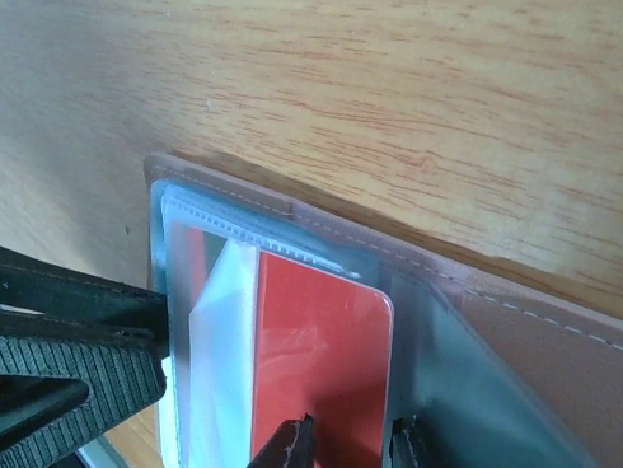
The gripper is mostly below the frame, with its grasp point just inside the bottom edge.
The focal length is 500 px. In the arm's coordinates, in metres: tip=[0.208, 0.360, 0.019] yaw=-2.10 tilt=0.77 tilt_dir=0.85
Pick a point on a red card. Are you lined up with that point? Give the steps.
Red card: at (322, 349)
Spot straight below the gripper: (353, 445)
Error right in the image ≈ -0.004 m
Error up in the image ≈ 0.021 m
Image right, in the arm's axes = (cos(yaw), sin(yaw)) = (cos(-2.10), sin(-2.10)) = (-0.505, -0.863)
Image up, in the arm's axes = (-sin(yaw), cos(yaw)) = (0.863, -0.505)
Move = error right · image right + error up · image up = -0.004 · (-0.505, -0.863) + 0.021 · (0.863, -0.505) = (0.020, -0.007) m
New position = tip + move = (0.208, 0.360) + (0.020, -0.007) = (0.228, 0.353) m
Length of the move = √(0.020² + (-0.007)²) = 0.021 m
Lined up (within 0.02 m)? 0.021 ≥ 0.02, so no
